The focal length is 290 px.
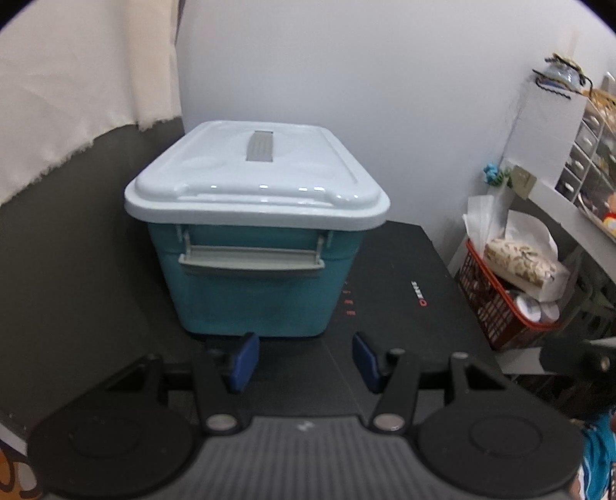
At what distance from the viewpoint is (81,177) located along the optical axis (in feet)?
0.458

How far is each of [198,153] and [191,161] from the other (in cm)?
2.5

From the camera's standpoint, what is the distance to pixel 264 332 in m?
0.272

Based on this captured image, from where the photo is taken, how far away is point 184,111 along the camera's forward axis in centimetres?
39.6

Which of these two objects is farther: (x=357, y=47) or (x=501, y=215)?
(x=501, y=215)

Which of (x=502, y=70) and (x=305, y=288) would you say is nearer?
(x=305, y=288)

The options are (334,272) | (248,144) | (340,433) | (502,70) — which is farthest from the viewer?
(502,70)

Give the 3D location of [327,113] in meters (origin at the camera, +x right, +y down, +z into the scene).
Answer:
(0.036, -0.260, 0.415)

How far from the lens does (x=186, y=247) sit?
0.604 feet

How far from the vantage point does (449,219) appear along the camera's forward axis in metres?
0.536

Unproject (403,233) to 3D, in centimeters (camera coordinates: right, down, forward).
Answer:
(18.3, -7.0, 50.6)

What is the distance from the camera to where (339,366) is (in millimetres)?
269

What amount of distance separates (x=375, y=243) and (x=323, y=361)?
0.833 feet

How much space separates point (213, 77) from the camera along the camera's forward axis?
36.5cm

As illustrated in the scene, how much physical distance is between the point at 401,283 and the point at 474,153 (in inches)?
12.33

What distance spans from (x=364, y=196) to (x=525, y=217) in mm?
363

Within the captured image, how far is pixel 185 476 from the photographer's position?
41 millimetres

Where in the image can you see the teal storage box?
(253, 284)
